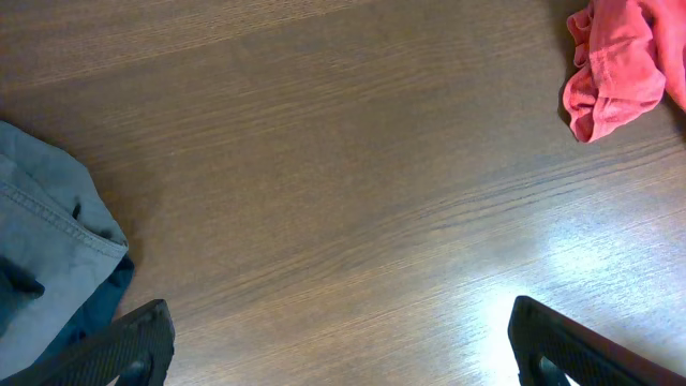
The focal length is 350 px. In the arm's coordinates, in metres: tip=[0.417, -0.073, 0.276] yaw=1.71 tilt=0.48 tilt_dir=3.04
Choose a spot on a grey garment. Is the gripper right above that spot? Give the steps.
Grey garment: pixel (54, 245)
Where the gripper would land: (311, 226)
Offset right in the image ≈ -0.214 m
Offset up in the image ≈ -0.008 m
Image right, in the arm's axes = (cos(yaw), sin(yaw)) = (cos(1.71), sin(1.71)) = (-0.139, 0.990)
Image up, in the arm's axes = (-sin(yaw), cos(yaw)) = (-0.990, -0.139)
Move = offset right * image right + offset up * image up = -0.214 * (-0.139, 0.990) + (-0.008) * (-0.990, -0.139) = (0.038, -0.211) m
Target = tip + move = (0.417, -0.073) + (0.038, -0.211) = (0.455, -0.284) m
Distance to move = sqrt(0.038^2 + (-0.211)^2) = 0.214 m
Lined up (within 0.02 m)? 0.214 >= 0.02, so no
